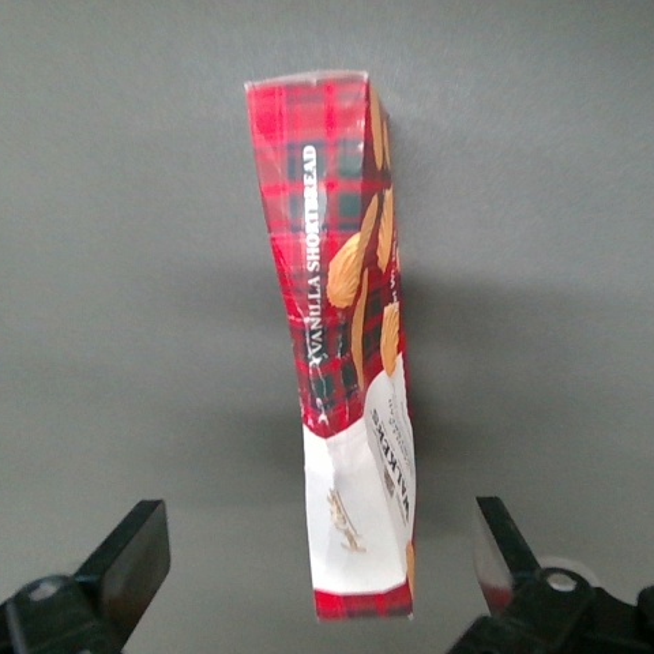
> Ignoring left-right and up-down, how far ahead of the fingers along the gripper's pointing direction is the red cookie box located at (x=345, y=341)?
About 35 mm.
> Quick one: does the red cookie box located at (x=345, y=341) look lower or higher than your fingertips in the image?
Higher.
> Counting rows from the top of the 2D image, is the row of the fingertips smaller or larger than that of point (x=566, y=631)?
Smaller.
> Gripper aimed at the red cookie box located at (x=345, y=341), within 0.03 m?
No.
